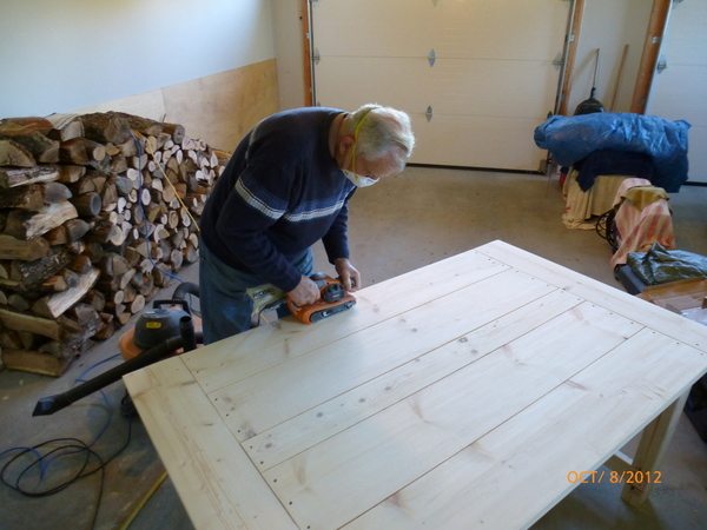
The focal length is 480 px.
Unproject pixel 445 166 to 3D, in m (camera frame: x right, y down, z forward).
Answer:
(1.01, -1.07, 5.26)

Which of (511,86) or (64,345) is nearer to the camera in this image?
(64,345)

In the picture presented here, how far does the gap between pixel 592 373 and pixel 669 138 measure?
10.7 feet

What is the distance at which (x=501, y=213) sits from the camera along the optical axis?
4.05 meters

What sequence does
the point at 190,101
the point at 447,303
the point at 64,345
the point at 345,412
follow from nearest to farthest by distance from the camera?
the point at 345,412 < the point at 447,303 < the point at 64,345 < the point at 190,101

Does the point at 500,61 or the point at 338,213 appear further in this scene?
the point at 500,61

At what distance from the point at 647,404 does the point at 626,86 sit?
14.9 ft

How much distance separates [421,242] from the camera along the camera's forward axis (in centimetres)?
355

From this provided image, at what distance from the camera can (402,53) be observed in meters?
4.88

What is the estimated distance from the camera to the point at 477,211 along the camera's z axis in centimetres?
409

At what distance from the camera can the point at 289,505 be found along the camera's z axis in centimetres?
90

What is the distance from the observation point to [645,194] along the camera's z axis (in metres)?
3.08

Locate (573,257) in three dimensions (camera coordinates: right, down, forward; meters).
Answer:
(1.52, -0.05, 3.32)

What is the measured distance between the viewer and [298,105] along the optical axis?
547 centimetres

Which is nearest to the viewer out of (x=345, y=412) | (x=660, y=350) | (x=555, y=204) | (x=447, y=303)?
(x=345, y=412)

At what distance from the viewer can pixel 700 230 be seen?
3.68 m

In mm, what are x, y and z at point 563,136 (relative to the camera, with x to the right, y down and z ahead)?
(1669, -1024, 3818)

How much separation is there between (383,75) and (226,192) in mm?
4072

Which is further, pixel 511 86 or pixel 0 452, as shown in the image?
pixel 511 86

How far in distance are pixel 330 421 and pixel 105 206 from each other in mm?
1757

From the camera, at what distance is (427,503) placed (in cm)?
90

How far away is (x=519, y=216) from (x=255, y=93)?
2763 millimetres

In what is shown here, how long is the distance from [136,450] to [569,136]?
3.63 meters
